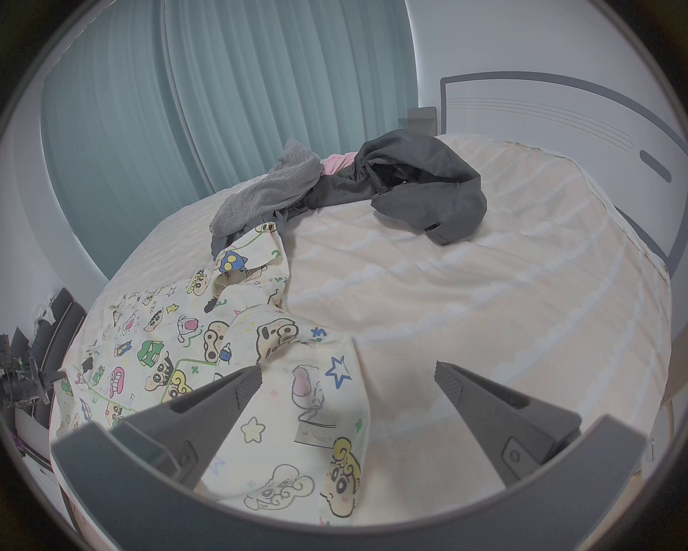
**The surface at (331, 190) nearer to the lens than the surface at (293, 330)? Return JSON.**
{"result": false}

**how far away is the surface at (277, 398) from the camera in this shot
[millimetres] Return JSON.**
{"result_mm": 131}

**Would you say the surface at (338, 291) is behind the surface at (393, 401), depth-wise, from the camera's view? Return JSON.**
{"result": true}

**Let me know the depth of the surface at (192, 148). [millimetres] Return JSON.**
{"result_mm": 863}

**If I'm looking through this camera, how far away is the surface at (425, 114)? [millimetres] Return JSON.**
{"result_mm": 1004}

**Distance between the surface at (425, 114) and the surface at (338, 291) please
[millimetres] Return JSON.**
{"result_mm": 1544}

